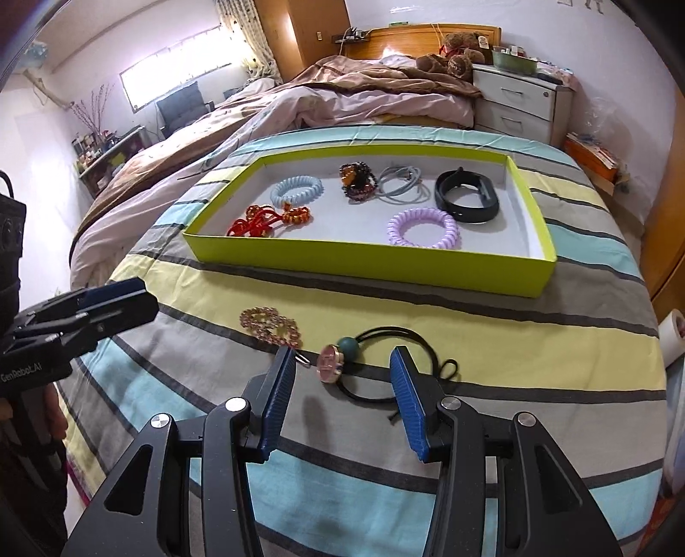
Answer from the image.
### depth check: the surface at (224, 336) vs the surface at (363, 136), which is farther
The surface at (363, 136)

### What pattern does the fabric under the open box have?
It has wide stripes of yellow, grey and light blue with thin dark lines.

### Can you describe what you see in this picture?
In a bedroom, a shallow lime-green box holding hair ties and bands sits on a bed, with a black beaded hair tie and a pink beaded piece lying in front of it near my gripper.

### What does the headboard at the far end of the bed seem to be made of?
Wood

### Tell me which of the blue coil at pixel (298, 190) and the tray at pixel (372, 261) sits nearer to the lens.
The tray

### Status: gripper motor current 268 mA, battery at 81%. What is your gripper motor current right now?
My gripper motor current is 268 mA.

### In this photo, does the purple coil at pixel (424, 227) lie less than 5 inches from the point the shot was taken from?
No

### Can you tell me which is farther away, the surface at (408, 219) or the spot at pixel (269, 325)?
The surface at (408, 219)

